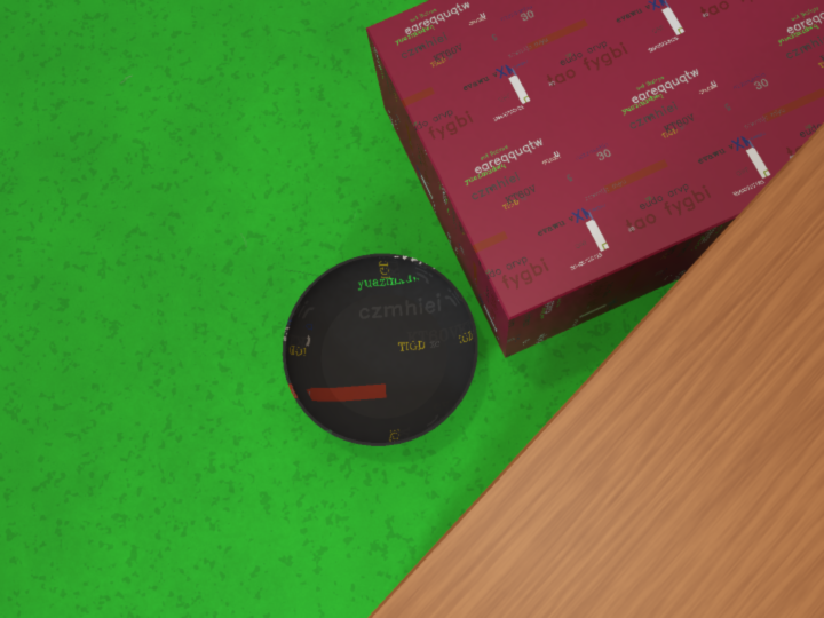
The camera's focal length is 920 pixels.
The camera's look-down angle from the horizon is 75 degrees.
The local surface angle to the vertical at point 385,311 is 90 degrees.
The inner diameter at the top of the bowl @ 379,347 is 3.2 inches.
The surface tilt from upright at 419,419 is 47 degrees.
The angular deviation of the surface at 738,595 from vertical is 90 degrees.
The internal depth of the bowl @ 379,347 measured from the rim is 0.7 inches.
